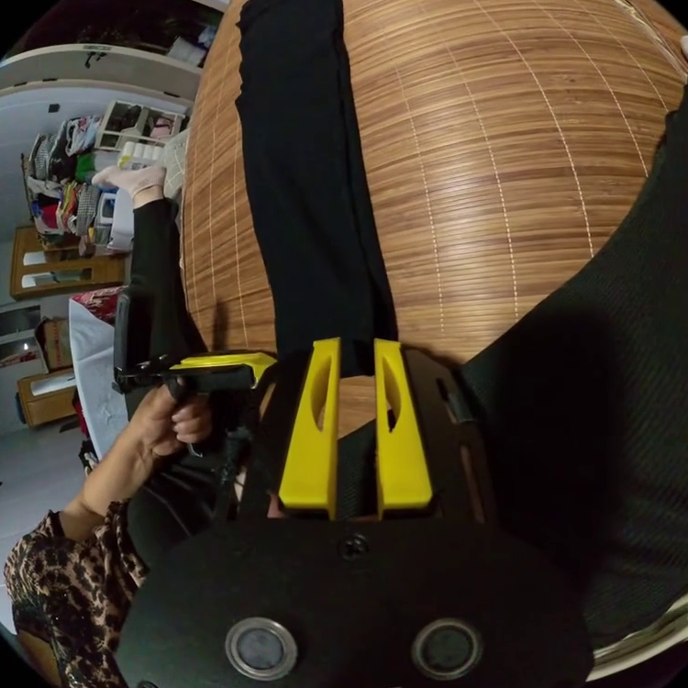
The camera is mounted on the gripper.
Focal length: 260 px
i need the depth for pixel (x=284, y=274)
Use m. 0.275 metres
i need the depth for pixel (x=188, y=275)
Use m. 0.430 metres
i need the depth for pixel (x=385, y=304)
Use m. 0.226 metres
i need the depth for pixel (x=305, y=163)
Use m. 0.234 metres
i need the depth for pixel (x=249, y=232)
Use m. 0.312 metres
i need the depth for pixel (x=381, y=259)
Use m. 0.221 metres
